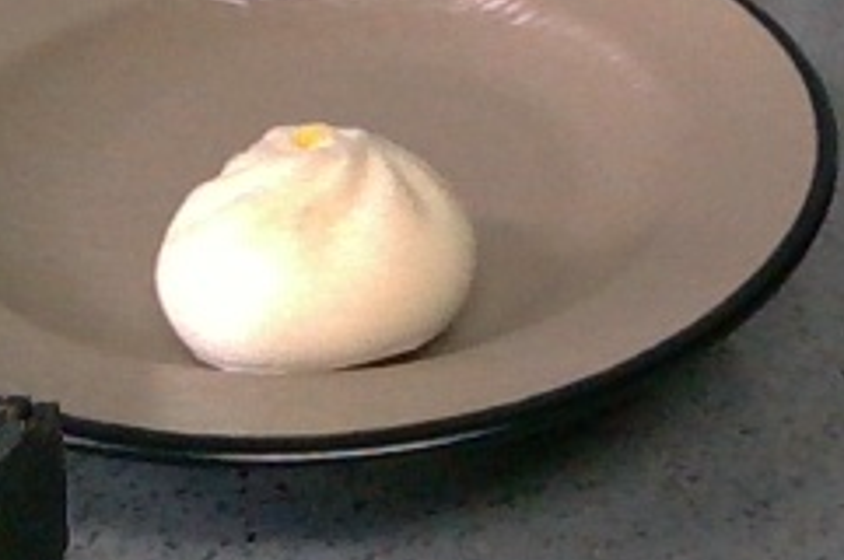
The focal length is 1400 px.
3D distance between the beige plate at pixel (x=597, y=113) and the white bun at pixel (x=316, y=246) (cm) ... 12.5
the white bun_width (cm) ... 5.6
